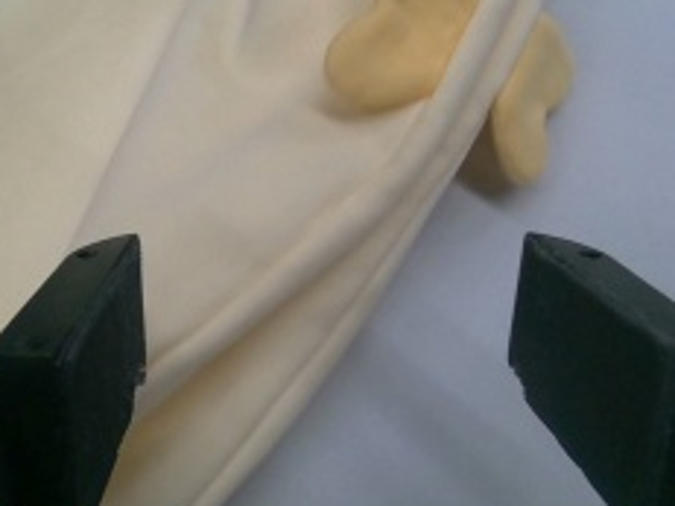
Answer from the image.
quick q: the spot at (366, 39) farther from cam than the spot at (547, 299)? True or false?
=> True
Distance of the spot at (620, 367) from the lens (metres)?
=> Around 0.078 m
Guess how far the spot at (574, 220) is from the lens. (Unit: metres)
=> Around 0.169 m
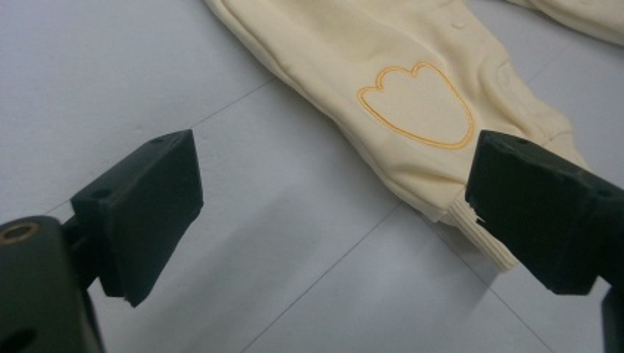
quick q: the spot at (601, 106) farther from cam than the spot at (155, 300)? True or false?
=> True
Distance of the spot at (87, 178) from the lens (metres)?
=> Around 0.134 m
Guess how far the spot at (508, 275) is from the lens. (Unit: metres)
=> Around 0.141 m
